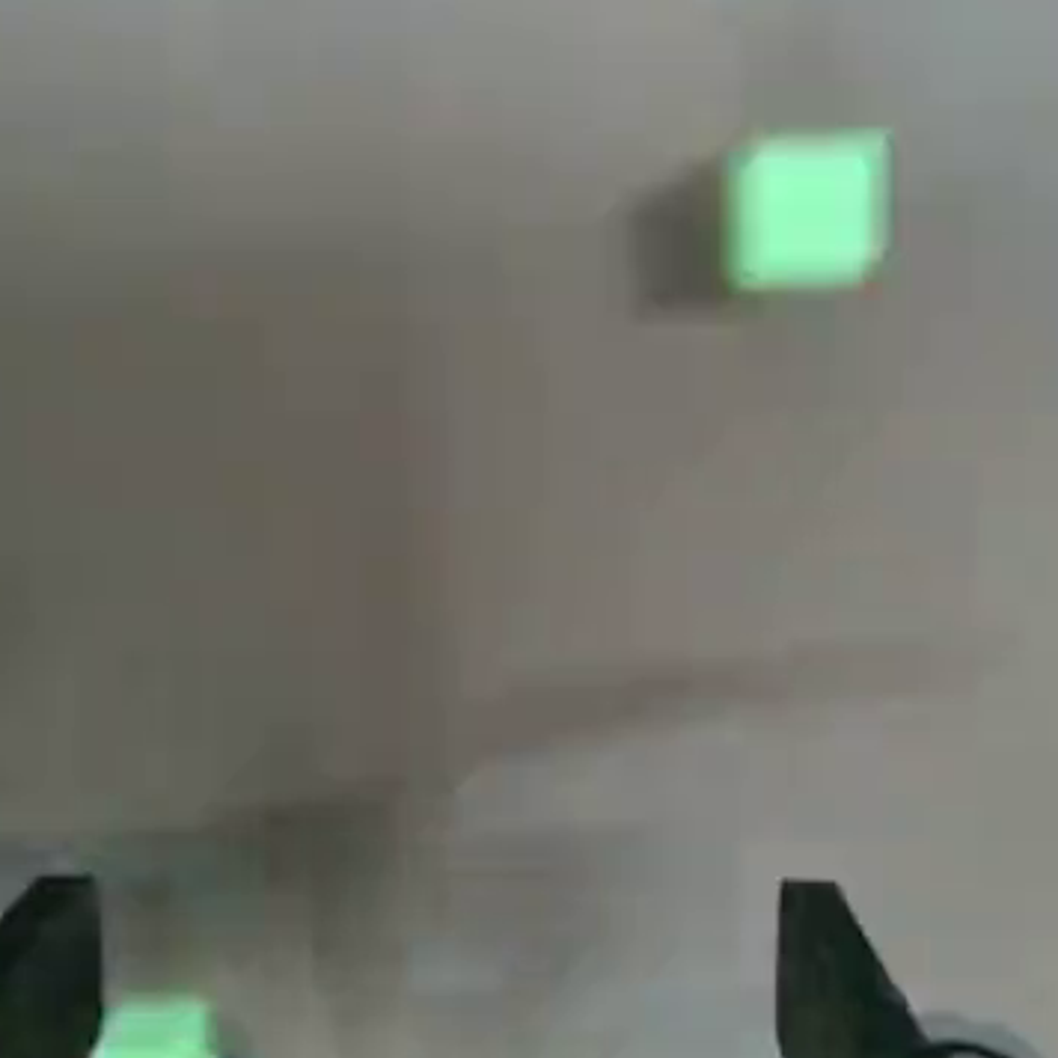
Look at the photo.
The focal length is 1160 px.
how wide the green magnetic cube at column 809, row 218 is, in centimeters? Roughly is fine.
Maybe 3 centimeters.
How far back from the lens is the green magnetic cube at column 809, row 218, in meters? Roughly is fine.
Maybe 0.19 meters.
